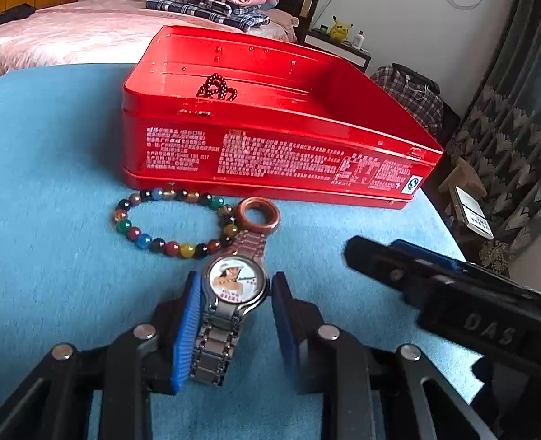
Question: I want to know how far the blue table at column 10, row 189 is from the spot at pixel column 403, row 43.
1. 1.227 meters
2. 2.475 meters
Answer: 2

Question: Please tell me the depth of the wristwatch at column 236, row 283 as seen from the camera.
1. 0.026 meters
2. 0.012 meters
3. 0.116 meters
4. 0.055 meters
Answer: 3

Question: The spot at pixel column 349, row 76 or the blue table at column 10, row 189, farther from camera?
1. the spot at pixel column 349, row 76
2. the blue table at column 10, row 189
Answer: 1

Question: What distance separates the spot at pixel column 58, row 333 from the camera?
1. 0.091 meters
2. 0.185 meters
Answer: 1

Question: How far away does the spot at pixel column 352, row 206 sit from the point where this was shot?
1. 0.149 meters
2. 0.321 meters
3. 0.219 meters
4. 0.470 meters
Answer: 3

